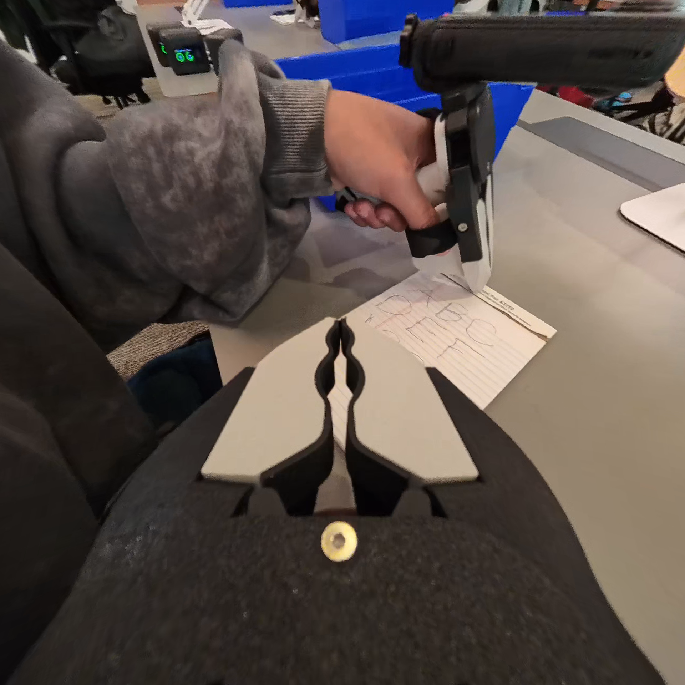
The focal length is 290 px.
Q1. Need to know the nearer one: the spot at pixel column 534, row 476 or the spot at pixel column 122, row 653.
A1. the spot at pixel column 122, row 653

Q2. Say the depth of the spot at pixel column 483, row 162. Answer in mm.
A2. 185 millimetres

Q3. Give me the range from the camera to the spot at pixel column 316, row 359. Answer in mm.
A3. 98 millimetres

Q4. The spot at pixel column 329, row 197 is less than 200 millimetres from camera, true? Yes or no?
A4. no

